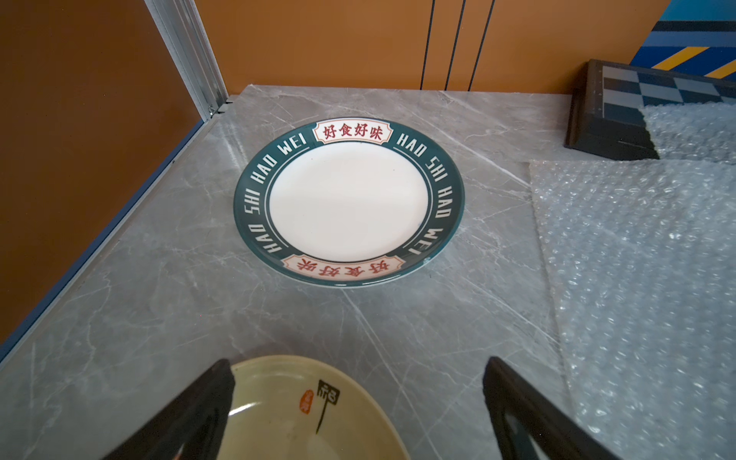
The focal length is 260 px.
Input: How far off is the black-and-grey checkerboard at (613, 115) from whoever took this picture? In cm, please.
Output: Around 26.3 centimetres.
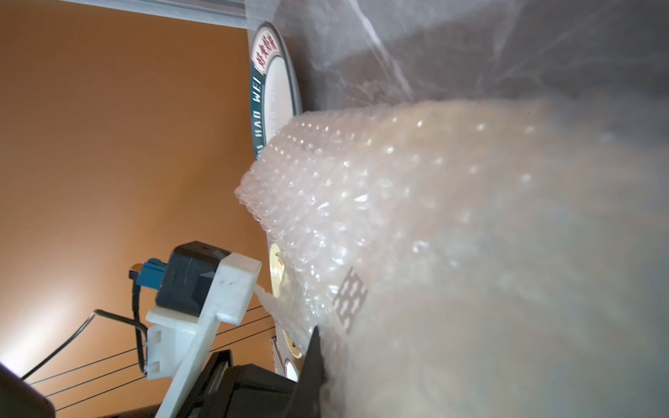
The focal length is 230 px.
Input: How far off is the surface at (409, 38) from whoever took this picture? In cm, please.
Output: Around 11.1 centimetres.
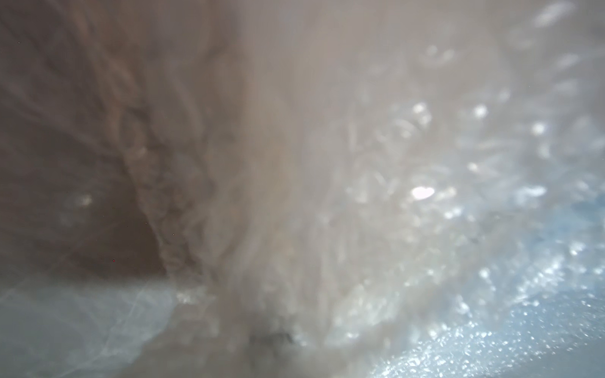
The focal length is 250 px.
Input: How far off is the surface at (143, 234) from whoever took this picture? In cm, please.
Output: Around 6.9 centimetres.
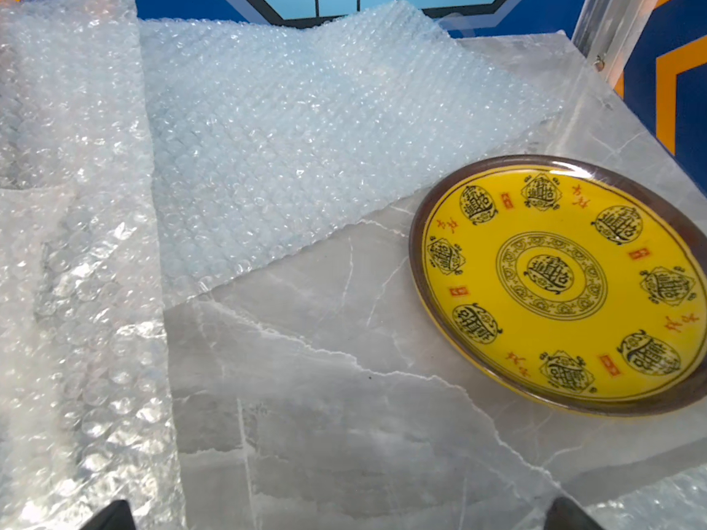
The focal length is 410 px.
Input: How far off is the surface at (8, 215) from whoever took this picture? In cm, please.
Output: Around 18.4 centimetres.
